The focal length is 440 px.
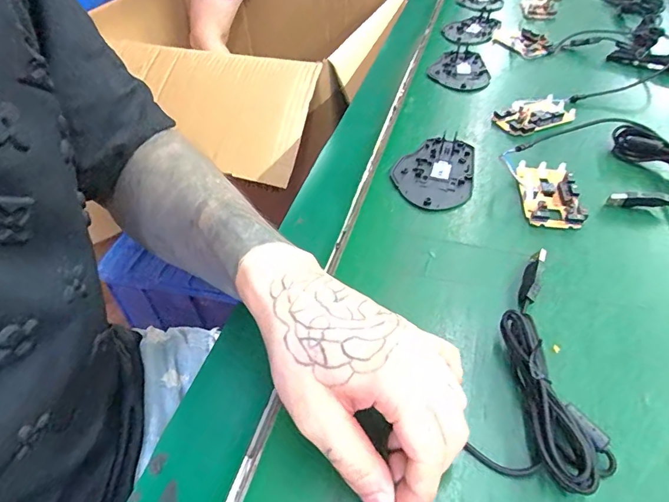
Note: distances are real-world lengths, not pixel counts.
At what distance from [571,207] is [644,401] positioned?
0.535 feet

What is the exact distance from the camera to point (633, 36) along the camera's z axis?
1.993 ft

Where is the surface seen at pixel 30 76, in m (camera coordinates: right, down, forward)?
(-0.151, -0.086, 0.218)

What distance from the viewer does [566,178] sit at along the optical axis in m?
0.388

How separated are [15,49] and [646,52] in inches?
27.32

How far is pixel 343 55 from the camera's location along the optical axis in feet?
2.978

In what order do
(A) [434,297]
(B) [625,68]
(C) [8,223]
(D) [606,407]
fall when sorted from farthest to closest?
(B) [625,68] > (A) [434,297] > (D) [606,407] > (C) [8,223]

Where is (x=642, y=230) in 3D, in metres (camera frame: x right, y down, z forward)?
(0.259, -0.018, 0.368)

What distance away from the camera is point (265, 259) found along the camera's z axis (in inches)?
9.40

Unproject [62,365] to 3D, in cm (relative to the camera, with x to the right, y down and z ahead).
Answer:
(-15.2, 6.4, 24.5)

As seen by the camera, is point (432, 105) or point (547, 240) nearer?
point (547, 240)

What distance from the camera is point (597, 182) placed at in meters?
0.403

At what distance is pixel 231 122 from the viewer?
0.657 meters

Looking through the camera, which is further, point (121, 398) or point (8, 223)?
point (121, 398)

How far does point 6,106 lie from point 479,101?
1.539 ft

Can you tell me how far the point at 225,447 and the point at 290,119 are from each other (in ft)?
1.569

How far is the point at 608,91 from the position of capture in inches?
20.09

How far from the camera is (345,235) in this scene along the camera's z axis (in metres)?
0.367

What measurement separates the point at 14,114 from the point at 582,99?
0.535m

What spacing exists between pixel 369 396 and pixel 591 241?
260 millimetres

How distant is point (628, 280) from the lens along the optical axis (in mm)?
324

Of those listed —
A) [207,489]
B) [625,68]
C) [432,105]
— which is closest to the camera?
[207,489]

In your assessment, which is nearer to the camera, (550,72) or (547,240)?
(547,240)
